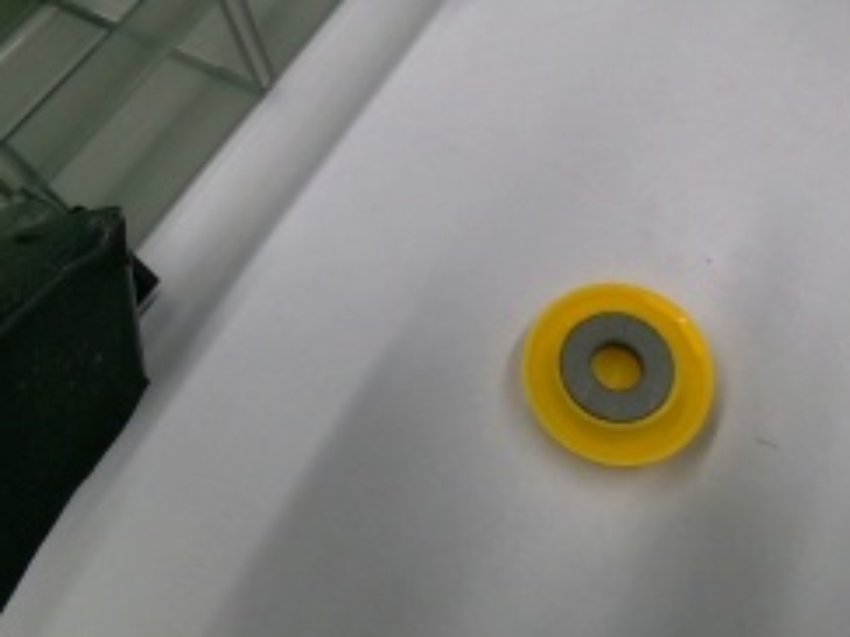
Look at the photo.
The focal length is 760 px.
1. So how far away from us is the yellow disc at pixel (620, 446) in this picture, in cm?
11
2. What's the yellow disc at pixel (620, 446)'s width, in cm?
3
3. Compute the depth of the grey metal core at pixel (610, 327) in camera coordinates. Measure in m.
0.12
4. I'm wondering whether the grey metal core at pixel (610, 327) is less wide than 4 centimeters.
Yes
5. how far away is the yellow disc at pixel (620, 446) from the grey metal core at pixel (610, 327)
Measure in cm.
2
